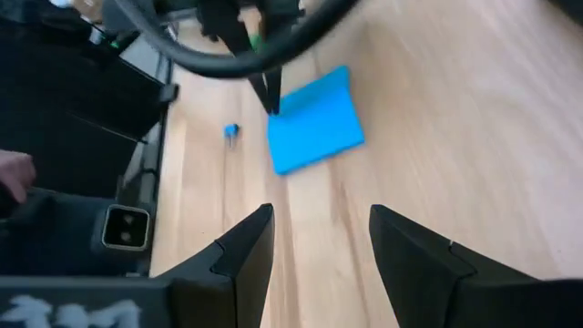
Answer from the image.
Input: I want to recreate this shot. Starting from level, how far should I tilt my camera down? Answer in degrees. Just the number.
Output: 48
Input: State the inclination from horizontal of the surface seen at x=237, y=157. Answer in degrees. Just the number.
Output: 0
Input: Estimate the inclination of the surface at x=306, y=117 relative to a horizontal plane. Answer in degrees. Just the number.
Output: 2
